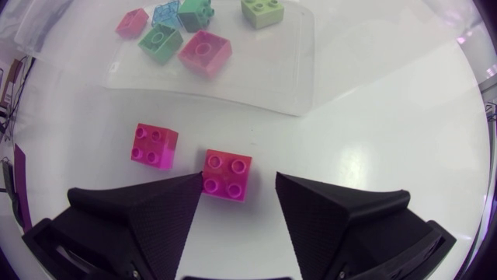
The straight-line distance between the pink brick near 153,146 and the red brick near 227,175 is 6 centimeters.
The estimated width of the red brick near 227,175 is 3 centimeters.
The red brick near 227,175 appears at a camera distance of 11 centimeters.
The depth at the pink brick near 153,146 is 12 centimeters.
